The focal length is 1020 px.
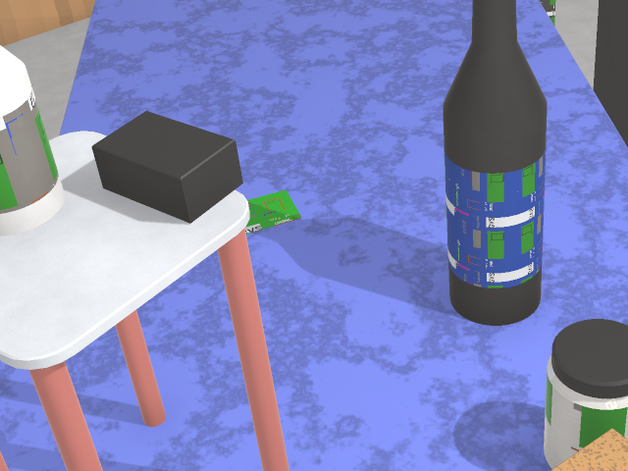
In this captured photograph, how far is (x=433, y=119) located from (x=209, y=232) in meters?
0.606

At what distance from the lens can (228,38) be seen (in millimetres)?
1330

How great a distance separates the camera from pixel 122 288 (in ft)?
1.692

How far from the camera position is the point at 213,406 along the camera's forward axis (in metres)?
0.797

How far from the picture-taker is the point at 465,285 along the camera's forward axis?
826 mm

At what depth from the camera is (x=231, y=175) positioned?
57.0cm

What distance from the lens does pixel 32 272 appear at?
0.535 meters

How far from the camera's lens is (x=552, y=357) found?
661 millimetres

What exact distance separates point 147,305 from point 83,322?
16.16 inches

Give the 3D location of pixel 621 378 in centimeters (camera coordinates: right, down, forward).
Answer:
(19.1, 8.9, 63.5)

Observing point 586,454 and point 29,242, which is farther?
point 586,454

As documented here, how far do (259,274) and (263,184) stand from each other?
14.6 centimetres

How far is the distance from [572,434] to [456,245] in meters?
0.196

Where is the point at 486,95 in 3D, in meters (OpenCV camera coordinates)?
(0.122, -0.099, 0.722)

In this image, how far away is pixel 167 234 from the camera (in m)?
0.550
